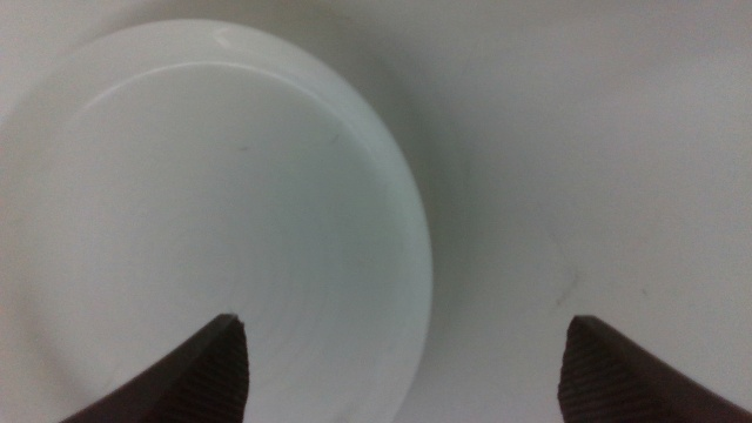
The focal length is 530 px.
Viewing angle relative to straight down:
6 deg
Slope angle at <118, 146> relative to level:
2 deg
